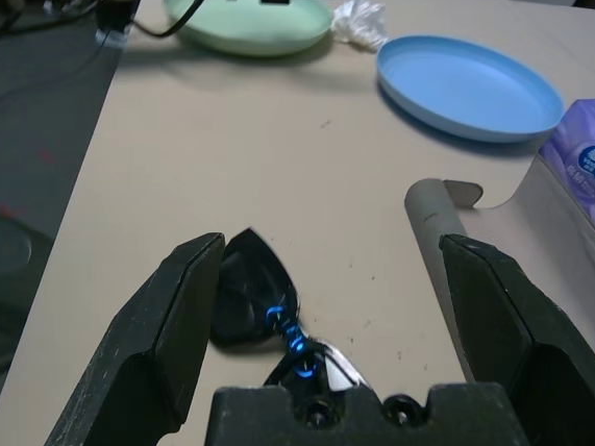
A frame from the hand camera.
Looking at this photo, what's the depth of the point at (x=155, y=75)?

344 mm.

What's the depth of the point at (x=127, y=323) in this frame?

83 mm.

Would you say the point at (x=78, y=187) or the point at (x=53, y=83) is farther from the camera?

The point at (x=53, y=83).

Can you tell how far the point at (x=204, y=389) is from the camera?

182 mm.

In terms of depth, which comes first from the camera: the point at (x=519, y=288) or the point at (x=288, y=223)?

The point at (x=519, y=288).

